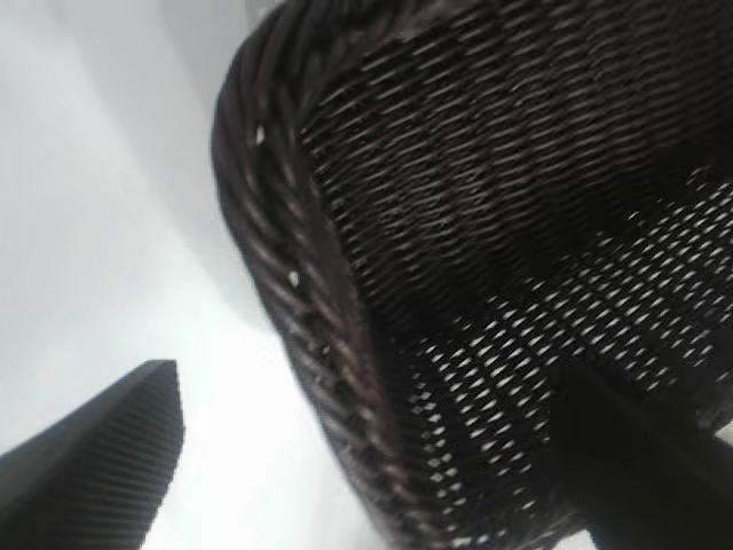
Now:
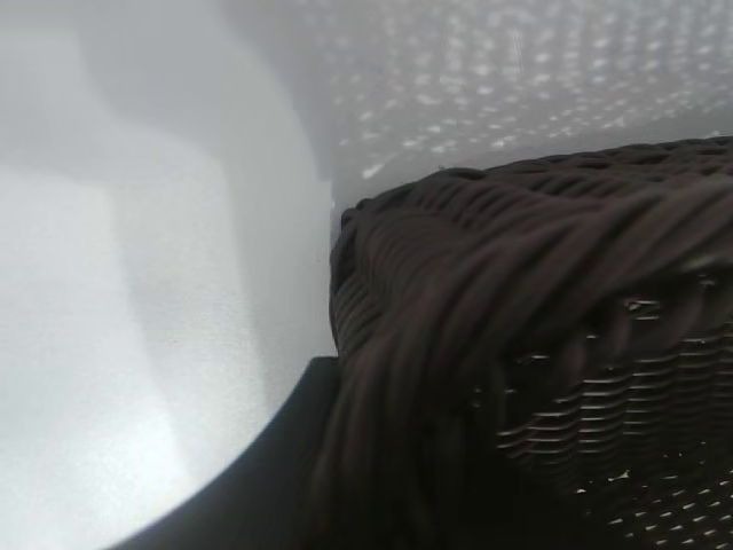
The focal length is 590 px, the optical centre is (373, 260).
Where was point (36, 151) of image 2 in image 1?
[13, 89]
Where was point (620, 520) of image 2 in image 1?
on the gripper
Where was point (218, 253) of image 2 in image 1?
[172, 146]
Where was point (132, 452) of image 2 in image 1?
[150, 317]
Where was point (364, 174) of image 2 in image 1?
hidden
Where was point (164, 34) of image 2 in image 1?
out of view
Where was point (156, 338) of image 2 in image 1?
[143, 223]
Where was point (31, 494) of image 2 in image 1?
[83, 360]
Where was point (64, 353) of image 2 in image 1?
[77, 245]
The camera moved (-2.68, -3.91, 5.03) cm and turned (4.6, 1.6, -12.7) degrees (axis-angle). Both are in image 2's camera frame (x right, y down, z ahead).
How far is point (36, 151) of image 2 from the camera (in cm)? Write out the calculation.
Same point in image 1: (13, 89)
Lens distortion: small
Corrected for the turn = (13, 89) rotated by (-4.6, -1.6, 12.7) degrees = (41, 61)
Disparity in y = 61 - 151 = -90 px
Pixels from centre = 61 - 260 = -199 px
Depth = (focal length * move down - pixels from centre * move ahead) / disparity = (590 * (-3.91) - (-199) * 5.03) / (-90) = (-2306.9 - (-1000.97)) / (-90) = -1305.93 / (-90) = 14.5 cm
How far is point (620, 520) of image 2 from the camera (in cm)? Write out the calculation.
Same point in image 1: it moves with the camera, so can't triangulate
Estimated depth ~ 6.3 cm
